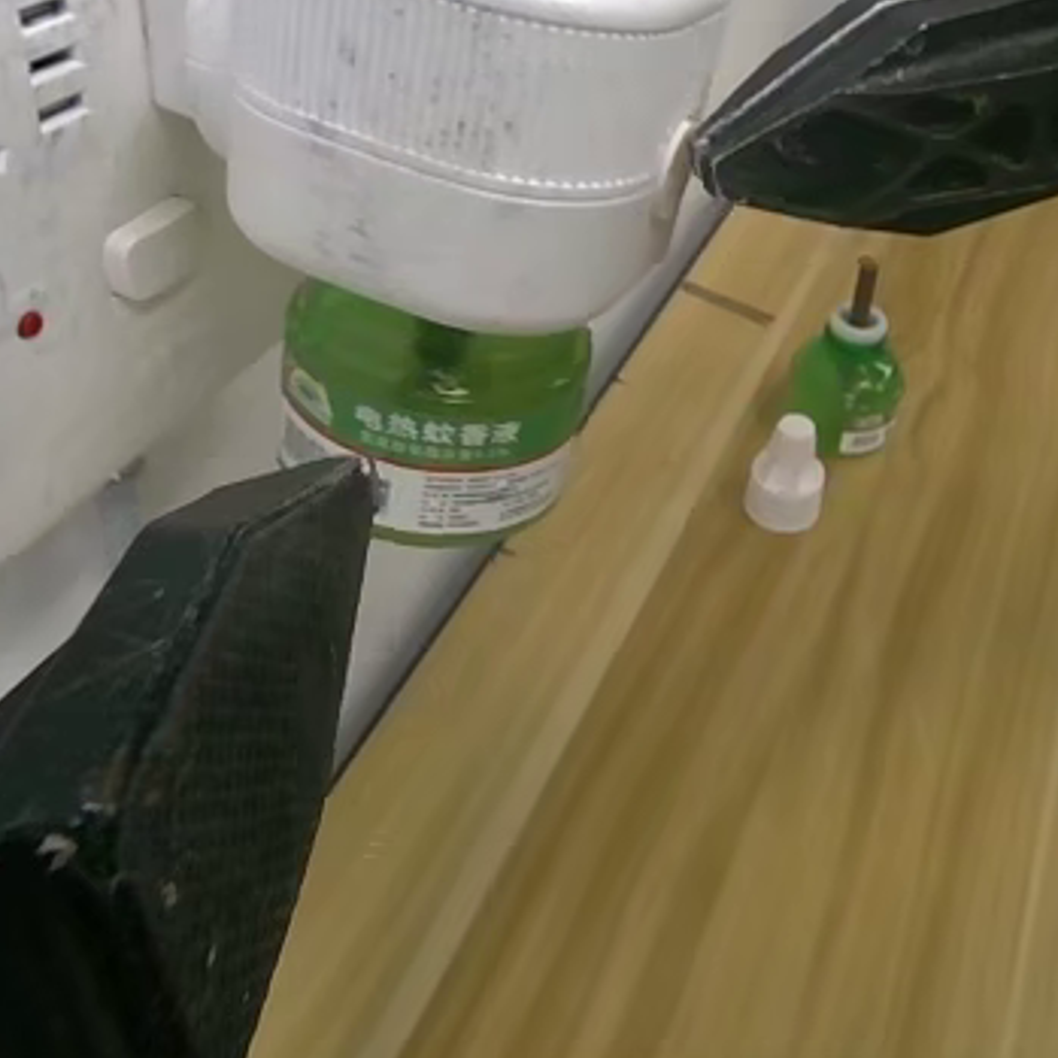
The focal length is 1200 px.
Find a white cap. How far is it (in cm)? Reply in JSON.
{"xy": [789, 477], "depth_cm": 37.9}
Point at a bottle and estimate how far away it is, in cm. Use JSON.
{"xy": [465, 422], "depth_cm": 14.2}
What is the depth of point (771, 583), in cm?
37.1
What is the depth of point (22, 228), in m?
0.139
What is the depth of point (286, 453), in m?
0.163
